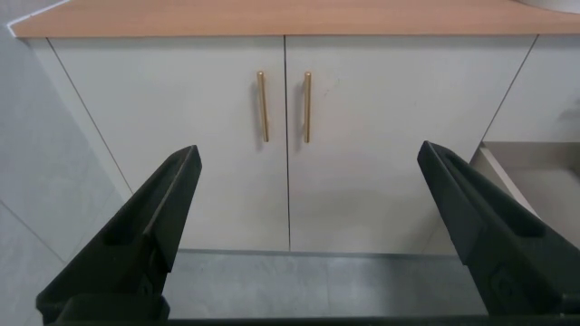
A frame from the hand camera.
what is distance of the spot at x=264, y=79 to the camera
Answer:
roughly 47.6 centimeters
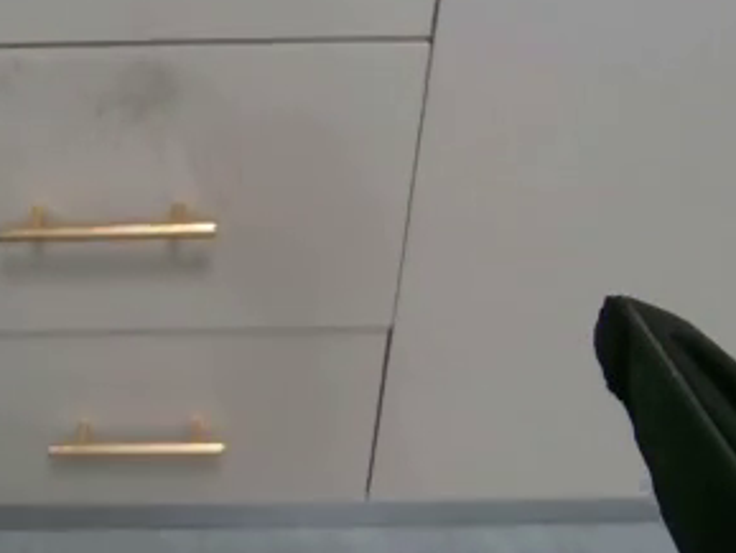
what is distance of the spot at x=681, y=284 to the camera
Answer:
roughly 65.2 centimeters
